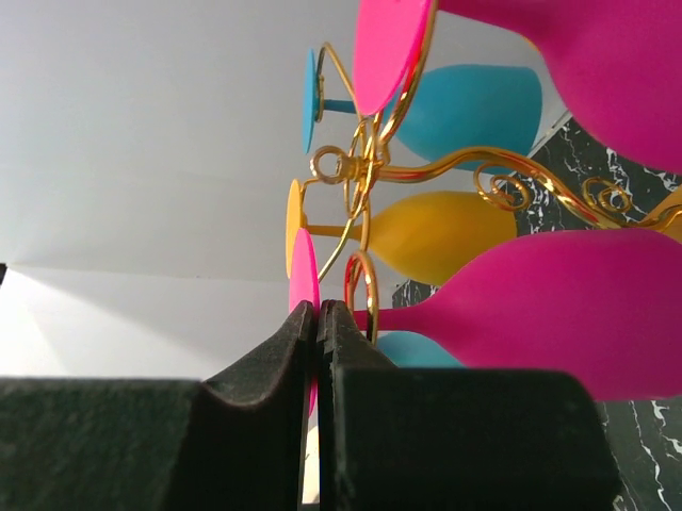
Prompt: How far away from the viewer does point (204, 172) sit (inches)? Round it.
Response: Approximately 27 in.

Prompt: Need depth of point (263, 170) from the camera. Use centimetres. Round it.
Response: Approximately 69 cm.

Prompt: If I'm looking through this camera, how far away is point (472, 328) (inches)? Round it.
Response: Approximately 7 in.

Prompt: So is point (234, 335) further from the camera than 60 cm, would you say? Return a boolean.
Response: True

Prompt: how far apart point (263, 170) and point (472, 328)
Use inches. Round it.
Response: Approximately 23 in.

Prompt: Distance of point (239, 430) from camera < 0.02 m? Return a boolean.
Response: False

